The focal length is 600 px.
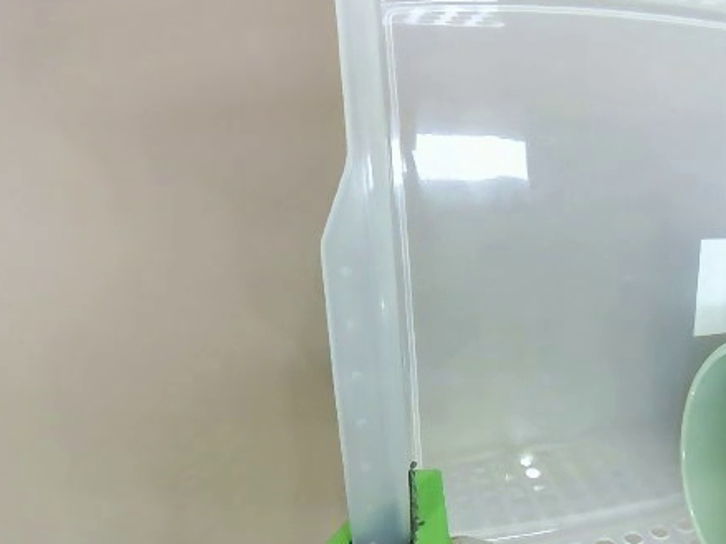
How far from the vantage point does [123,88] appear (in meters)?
0.228

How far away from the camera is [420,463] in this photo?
0.245m

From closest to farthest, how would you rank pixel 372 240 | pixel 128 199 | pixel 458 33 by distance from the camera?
pixel 372 240 → pixel 458 33 → pixel 128 199

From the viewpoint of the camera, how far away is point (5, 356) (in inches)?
10.46

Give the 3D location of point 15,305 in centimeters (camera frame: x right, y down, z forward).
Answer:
(-16.9, 1.3, 25.8)

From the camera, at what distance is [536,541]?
0.749 feet

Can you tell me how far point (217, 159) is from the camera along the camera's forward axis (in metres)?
0.230

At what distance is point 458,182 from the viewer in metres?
0.219

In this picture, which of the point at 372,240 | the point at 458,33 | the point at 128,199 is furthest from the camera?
the point at 128,199

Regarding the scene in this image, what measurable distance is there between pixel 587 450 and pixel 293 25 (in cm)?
21.1

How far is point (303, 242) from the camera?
0.233 m

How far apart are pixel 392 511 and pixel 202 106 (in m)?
0.173

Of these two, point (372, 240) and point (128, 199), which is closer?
point (372, 240)

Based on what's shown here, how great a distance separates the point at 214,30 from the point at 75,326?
14.5 cm

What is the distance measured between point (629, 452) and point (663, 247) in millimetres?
91

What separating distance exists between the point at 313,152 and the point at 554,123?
0.298ft

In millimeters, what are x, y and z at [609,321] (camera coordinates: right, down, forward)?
(98, 19, 225)

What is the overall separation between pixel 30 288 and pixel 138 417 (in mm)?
81

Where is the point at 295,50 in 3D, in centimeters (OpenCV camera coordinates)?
(-2.6, -8.4, 21.7)

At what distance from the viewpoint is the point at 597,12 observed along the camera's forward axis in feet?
0.656

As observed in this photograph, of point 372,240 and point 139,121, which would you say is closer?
point 372,240

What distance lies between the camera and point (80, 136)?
235mm
